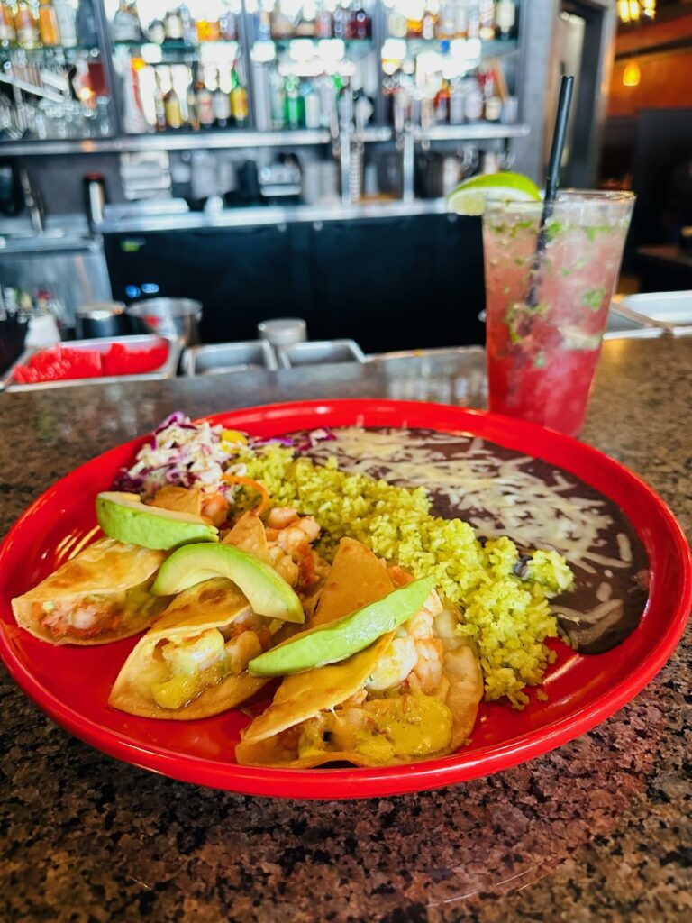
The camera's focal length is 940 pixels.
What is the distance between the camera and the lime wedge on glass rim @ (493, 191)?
The depth is 566 mm.
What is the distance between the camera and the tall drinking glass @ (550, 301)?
The depth is 574 mm.
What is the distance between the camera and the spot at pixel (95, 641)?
The depth is 413 mm.
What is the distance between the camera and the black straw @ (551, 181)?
The depth is 531 mm.
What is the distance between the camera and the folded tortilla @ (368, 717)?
The depth is 366 mm.
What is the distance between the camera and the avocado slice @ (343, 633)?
The depth is 366 mm.
